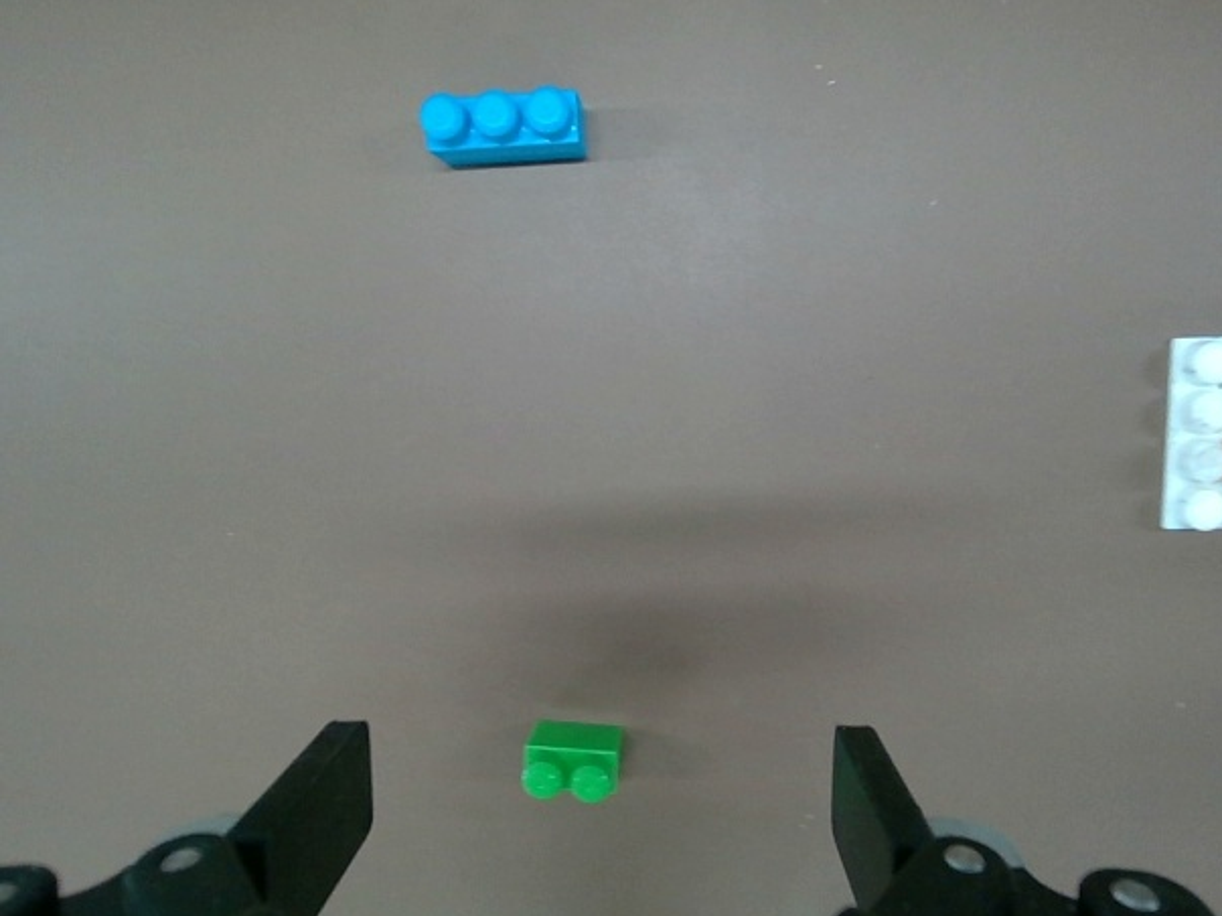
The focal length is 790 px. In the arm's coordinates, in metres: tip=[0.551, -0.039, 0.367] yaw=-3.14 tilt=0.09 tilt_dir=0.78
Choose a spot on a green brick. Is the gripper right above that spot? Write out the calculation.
Green brick: at (574, 756)
Spot straight below the gripper: (675, 454)
Error right in the image ≈ -0.069 m
Error up in the image ≈ -0.200 m
Image right, in the arm's axes = (cos(yaw), sin(yaw)) = (cos(-3.14), sin(-3.14)) = (-1.000, -0.002)
Image up, in the arm's axes = (-sin(yaw), cos(yaw)) = (0.002, -1.000)
Move = error right × image right + error up × image up = -0.069 × (-1.000, -0.002) + (-0.200) × (0.002, -1.000) = (0.069, 0.200) m
New position = tip + move = (0.551, -0.039) + (0.069, 0.200) = (0.620, 0.161) m
Length of the move = √(0.069² + 0.200²) = 0.212 m
Lined up (within 0.02 m)? 0.212 ≥ 0.02, so no
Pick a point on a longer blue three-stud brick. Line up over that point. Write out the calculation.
Longer blue three-stud brick: at (489, 128)
Spot straight below the gripper: (675, 454)
Error right in the image ≈ -0.106 m
Error up in the image ≈ 0.205 m
Image right, in the arm's axes = (cos(yaw), sin(yaw)) = (cos(-3.14), sin(-3.14)) = (-1.000, -0.002)
Image up, in the arm's axes = (-sin(yaw), cos(yaw)) = (0.002, -1.000)
Move = error right × image right + error up × image up = -0.106 × (-1.000, -0.002) + 0.205 × (0.002, -1.000) = (0.106, -0.205) m
New position = tip + move = (0.551, -0.039) + (0.106, -0.205) = (0.657, -0.244) m
Length of the move = √(0.106² + (-0.205)²) = 0.231 m
Lined up before moving (within 0.02 m)? 0.231 ≥ 0.02, so no
